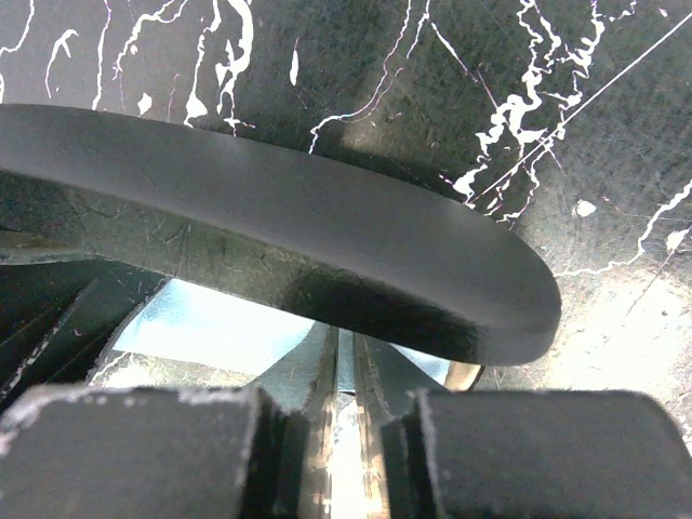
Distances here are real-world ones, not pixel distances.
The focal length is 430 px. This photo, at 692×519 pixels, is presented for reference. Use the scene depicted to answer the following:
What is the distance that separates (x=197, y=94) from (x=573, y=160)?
4.98 inches

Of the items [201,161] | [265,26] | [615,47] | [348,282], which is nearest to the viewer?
[348,282]

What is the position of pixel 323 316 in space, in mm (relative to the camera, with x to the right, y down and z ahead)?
(-5, 9, 73)

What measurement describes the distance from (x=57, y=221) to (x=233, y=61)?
0.090 metres

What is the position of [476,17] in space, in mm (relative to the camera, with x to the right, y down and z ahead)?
(37, -72, 123)

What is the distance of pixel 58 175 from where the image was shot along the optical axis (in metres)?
0.079

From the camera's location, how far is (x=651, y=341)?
5.24 inches

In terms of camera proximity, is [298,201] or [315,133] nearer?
[298,201]

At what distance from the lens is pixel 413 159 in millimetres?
137

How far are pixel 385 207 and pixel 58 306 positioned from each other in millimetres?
91

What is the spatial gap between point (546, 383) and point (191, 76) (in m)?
0.163

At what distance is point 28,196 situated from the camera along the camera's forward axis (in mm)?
80

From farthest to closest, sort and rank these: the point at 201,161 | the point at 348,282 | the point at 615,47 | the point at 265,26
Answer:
the point at 265,26
the point at 615,47
the point at 201,161
the point at 348,282

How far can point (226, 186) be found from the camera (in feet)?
0.276

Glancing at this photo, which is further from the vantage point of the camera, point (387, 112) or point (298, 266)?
point (387, 112)

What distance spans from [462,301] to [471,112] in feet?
0.275

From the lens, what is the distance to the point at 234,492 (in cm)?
2.8

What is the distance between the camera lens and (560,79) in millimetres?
122

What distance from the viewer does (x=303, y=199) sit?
87 millimetres

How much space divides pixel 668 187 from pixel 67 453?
0.150 metres

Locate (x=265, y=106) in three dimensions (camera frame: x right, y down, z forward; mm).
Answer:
(-29, -54, 144)

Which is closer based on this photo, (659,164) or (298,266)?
(298,266)

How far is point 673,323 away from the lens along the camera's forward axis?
0.130m
